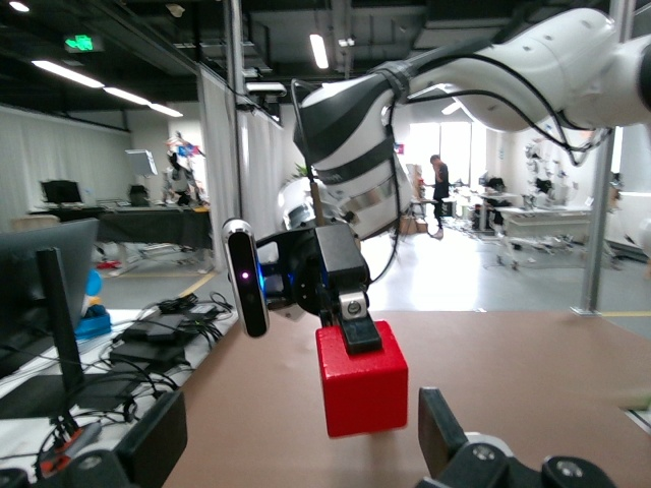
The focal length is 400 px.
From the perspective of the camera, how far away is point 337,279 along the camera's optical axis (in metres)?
0.340

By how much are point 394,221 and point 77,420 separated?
2.368 feet

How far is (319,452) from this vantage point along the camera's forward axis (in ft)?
2.184

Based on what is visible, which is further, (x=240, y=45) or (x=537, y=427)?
(x=240, y=45)

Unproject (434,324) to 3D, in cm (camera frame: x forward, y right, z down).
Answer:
(125.3, 33.7, 24.3)

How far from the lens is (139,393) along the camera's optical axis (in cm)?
84.6

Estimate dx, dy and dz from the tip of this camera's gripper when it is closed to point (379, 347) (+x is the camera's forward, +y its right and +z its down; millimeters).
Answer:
(137, 49, 13)

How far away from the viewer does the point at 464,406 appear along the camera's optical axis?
0.797 m

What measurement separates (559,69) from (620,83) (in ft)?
0.241

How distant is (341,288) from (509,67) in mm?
334

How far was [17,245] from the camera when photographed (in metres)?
0.806

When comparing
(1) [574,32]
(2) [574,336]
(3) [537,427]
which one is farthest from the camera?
(2) [574,336]

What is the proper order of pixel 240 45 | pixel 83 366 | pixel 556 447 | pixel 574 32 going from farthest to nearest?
pixel 240 45 > pixel 83 366 > pixel 556 447 > pixel 574 32

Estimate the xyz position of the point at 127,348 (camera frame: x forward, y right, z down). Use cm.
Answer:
(105.4, -54.1, 26.9)

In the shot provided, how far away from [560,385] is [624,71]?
67.5cm

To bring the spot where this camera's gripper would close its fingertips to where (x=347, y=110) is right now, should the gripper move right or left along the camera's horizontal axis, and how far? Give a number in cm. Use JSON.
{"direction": "right", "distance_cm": 3.1}

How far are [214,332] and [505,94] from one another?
999 mm

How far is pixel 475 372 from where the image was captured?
937 mm

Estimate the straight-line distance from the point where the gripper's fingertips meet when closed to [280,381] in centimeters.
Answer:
78.8

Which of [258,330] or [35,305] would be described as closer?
[258,330]

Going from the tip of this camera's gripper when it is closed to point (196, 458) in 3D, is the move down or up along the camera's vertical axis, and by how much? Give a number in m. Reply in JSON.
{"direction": "down", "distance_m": 0.291}

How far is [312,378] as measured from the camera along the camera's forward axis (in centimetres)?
92.0

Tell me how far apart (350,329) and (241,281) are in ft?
0.334

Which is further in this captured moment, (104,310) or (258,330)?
(104,310)

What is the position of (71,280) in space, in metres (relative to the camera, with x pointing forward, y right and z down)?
(1.022, -0.672, 0.083)

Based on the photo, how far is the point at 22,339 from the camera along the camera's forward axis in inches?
33.72

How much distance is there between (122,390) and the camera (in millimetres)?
857
